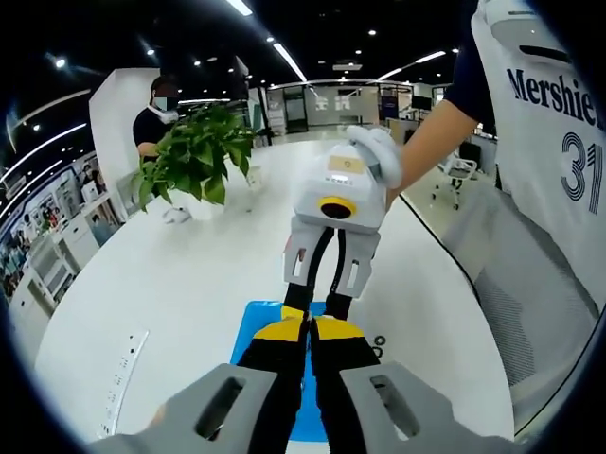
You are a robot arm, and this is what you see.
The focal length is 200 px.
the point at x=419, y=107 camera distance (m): 3.364
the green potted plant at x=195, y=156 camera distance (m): 0.387
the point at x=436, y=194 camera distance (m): 2.116
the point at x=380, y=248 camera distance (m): 0.382
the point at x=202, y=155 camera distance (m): 0.388
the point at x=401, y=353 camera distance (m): 0.202
